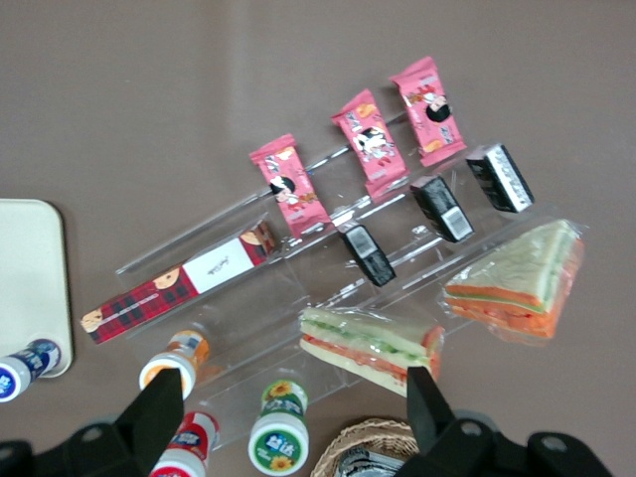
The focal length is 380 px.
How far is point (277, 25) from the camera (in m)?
0.51
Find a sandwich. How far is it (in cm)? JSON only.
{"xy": [365, 343], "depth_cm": 35.1}
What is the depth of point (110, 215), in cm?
54.5
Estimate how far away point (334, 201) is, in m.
0.54
